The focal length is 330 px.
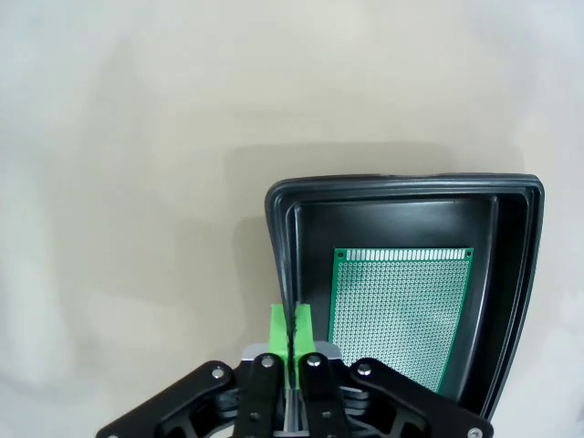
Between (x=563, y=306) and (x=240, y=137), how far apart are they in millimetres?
257

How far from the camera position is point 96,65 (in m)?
0.134

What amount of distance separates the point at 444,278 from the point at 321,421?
119 millimetres

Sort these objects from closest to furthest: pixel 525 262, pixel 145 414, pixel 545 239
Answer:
pixel 145 414 < pixel 525 262 < pixel 545 239

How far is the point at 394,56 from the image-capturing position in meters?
0.141

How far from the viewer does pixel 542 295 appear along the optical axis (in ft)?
0.591

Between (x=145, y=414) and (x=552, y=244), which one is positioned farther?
(x=552, y=244)

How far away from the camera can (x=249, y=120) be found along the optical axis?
146 millimetres

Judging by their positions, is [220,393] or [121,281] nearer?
[220,393]

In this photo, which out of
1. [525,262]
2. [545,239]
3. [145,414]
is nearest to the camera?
[145,414]

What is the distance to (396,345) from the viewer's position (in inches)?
6.81

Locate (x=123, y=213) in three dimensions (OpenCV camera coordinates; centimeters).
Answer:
(-8.6, -0.5, 15.3)

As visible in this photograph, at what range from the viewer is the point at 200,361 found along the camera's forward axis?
17.6 cm

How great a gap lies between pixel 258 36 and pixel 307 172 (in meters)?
0.070

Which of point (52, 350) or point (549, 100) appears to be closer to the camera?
point (549, 100)

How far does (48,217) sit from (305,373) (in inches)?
6.31

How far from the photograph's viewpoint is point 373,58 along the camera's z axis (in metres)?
0.142

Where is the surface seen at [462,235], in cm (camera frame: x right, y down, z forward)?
(8.8, 0.6, 15.5)

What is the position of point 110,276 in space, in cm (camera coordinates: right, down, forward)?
(-10.0, 2.9, 16.1)

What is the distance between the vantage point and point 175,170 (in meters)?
0.150

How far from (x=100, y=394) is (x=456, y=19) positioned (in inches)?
12.71

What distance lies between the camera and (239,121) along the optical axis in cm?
14.6

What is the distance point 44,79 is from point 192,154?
10.3 cm
